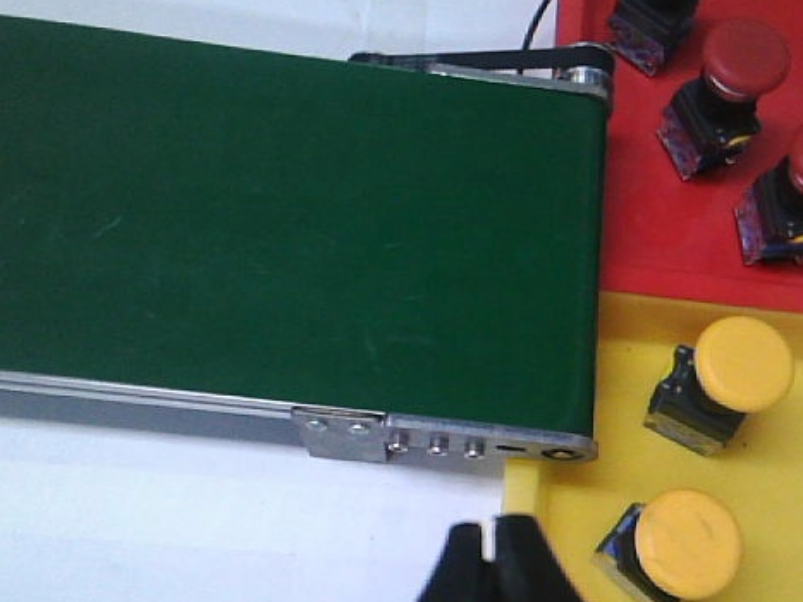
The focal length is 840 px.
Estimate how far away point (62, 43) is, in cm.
34.1
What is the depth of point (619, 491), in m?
0.377
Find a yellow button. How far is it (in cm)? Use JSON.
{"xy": [741, 358], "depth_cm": 31.9}
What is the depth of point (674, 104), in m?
0.410
